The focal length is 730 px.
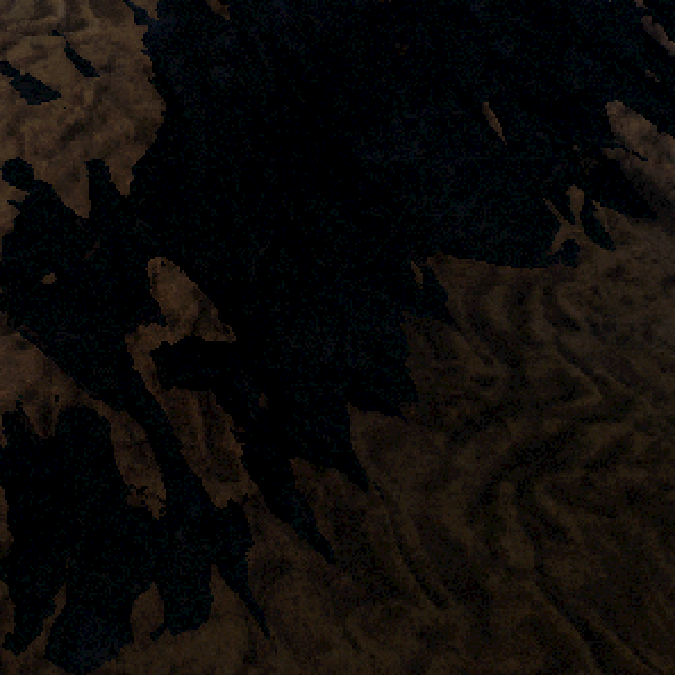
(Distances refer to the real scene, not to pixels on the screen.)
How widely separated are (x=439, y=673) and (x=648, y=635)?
29.7 inches

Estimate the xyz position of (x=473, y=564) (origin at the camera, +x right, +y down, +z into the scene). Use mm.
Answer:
(468, 824, 2963)

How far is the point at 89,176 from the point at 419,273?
1942 millimetres

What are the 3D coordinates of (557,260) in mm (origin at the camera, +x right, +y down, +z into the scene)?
(1209, -471, 4457)

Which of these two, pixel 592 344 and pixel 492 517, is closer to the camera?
pixel 492 517

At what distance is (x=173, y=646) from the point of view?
2254 mm

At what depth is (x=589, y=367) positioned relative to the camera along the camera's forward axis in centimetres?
394

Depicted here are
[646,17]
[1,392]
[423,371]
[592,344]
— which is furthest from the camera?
[646,17]

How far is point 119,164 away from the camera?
2842 millimetres

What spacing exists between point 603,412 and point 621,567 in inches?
33.1

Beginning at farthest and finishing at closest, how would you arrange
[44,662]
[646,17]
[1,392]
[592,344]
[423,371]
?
[646,17] > [592,344] > [423,371] > [1,392] > [44,662]

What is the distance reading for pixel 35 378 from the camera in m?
2.40

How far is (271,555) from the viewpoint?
259cm

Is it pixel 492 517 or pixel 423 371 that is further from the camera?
pixel 423 371

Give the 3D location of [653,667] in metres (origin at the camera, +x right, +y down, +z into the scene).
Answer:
(0.97, 1.04, 2.72)

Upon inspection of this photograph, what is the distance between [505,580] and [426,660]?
460 mm

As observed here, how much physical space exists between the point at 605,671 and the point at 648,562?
524mm

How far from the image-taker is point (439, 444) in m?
3.35

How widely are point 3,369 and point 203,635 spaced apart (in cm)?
108

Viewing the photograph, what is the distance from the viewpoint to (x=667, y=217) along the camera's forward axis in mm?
4881

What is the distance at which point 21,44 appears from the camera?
309cm

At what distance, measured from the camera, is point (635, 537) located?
10.3ft
